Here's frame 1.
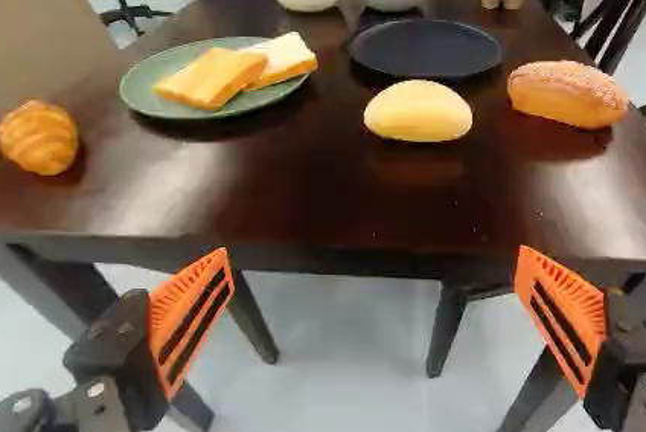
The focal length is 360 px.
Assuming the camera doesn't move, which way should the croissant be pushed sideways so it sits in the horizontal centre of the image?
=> right
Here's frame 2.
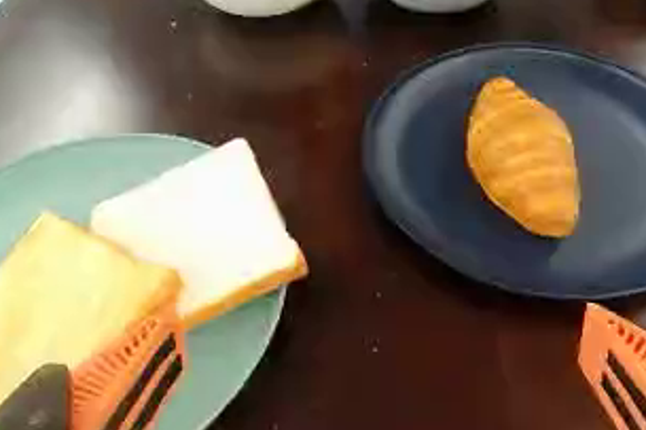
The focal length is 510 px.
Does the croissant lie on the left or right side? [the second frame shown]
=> right
